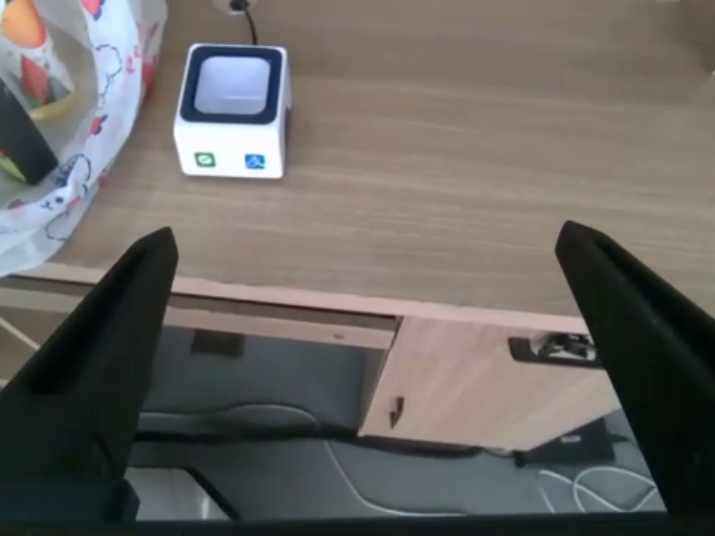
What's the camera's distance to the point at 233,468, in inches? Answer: 38.7 in
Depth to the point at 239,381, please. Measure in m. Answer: 1.062 m
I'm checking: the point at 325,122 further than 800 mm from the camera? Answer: No
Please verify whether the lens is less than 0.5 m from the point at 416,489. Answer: No
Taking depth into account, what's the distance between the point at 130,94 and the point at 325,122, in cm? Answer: 18.9 cm
